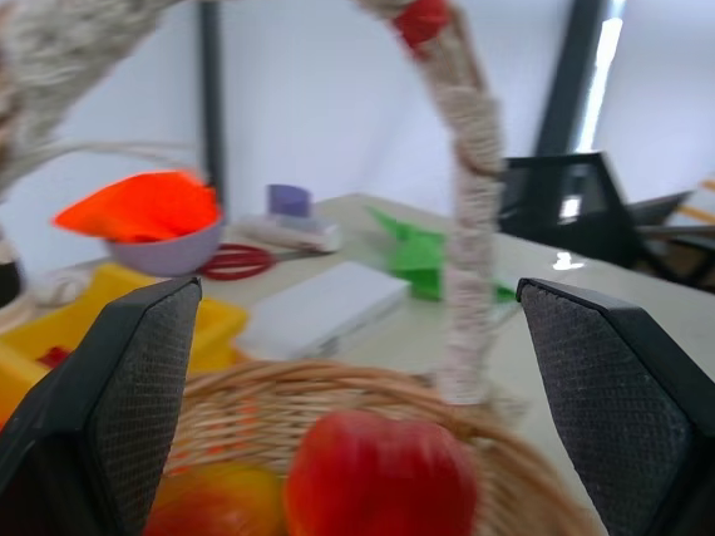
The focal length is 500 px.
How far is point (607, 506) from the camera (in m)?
0.075
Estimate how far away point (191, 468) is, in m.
0.218
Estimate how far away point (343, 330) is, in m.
0.410
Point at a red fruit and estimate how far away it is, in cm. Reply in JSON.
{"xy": [379, 486], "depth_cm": 15.5}
